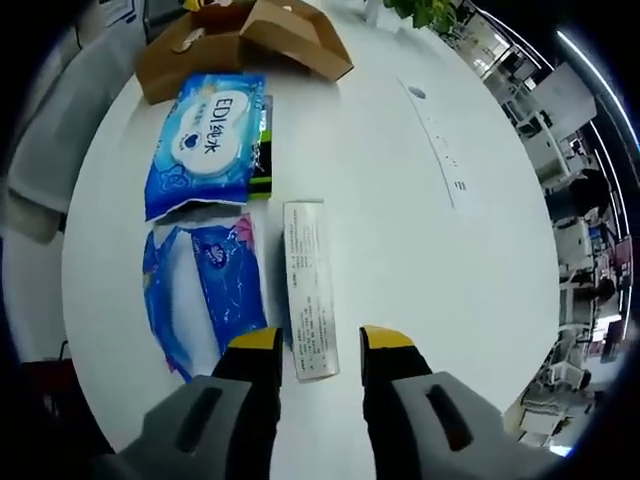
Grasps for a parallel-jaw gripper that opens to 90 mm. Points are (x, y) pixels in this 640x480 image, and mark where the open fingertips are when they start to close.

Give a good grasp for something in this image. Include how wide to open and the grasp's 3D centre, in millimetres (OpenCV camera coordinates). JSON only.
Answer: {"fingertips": [[270, 294], [338, 289]], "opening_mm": 51, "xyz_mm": [-12, 42, 152]}

